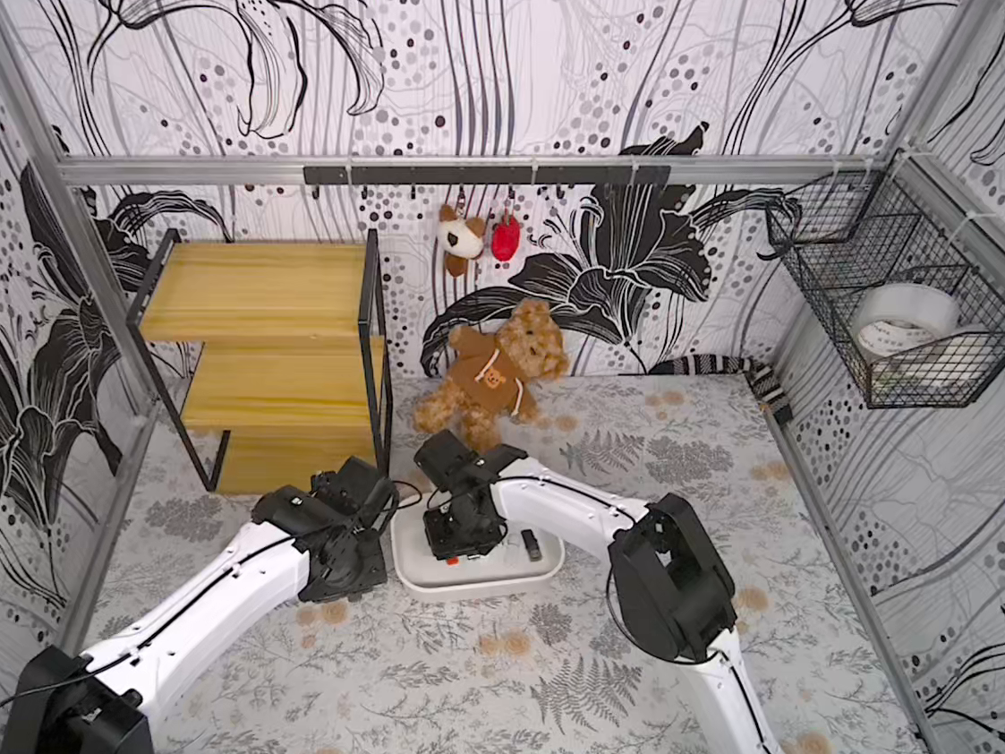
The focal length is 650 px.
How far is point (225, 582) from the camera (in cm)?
51.2
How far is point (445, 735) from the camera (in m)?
0.84
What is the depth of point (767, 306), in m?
1.16
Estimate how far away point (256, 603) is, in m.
0.53
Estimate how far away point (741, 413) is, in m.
1.19
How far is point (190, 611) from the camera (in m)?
0.49
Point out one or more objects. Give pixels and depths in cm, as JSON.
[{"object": "white tape roll", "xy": [898, 315], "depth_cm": 73.5}, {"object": "black wire basket", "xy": [924, 304], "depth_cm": 73.9}, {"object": "striped fabric piece", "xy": [762, 375], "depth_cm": 123.4}]
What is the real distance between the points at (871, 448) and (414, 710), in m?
0.80
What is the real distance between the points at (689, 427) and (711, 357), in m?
0.16
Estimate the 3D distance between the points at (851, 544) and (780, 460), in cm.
16.7
